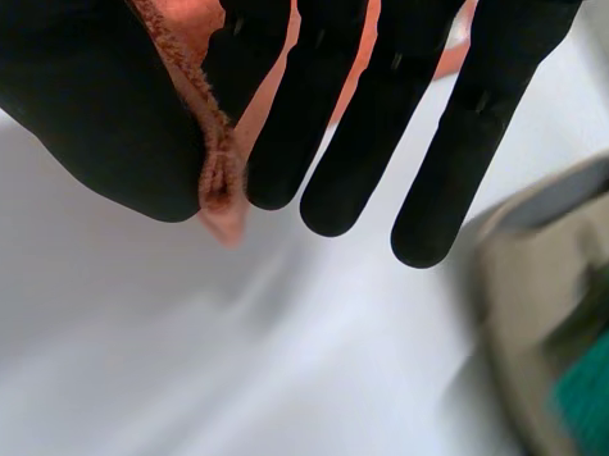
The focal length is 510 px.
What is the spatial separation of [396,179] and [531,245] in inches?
3.06

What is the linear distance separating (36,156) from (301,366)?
12.9cm

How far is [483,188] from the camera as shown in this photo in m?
0.332

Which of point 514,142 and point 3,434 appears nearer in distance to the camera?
point 3,434

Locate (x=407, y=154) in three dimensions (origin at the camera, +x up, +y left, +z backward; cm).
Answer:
(4.1, -5.6, -28.8)

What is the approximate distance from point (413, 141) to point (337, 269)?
0.101m

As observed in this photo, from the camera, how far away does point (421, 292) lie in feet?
0.870

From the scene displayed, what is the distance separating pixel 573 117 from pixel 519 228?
271 millimetres

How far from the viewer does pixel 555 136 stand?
1.436 ft

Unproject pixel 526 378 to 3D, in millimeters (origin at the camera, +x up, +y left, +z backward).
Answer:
(-71, -104, -242)

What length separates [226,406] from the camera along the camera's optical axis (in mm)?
185

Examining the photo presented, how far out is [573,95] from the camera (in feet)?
1.664

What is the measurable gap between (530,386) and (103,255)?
0.200 metres

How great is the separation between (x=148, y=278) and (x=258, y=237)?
0.170ft

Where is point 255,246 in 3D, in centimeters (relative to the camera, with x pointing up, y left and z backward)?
(-0.8, 2.1, -21.1)

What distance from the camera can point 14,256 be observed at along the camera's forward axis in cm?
15.5

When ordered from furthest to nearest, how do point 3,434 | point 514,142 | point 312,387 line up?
1. point 514,142
2. point 312,387
3. point 3,434

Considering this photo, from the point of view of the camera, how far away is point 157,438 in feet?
0.549

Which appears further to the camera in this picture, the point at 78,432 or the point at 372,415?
the point at 372,415

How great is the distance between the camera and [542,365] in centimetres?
23.5

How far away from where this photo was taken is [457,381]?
0.262m

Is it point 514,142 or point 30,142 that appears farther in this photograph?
point 514,142

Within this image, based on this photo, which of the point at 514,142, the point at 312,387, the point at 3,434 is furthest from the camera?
the point at 514,142
